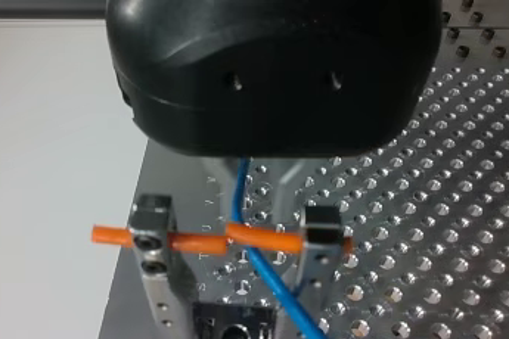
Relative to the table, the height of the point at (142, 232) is 16.7 centimeters.
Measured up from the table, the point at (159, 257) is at 16.0 centimeters.
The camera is 21.9 centimeters above the table.
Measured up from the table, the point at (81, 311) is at 0.0 centimeters.
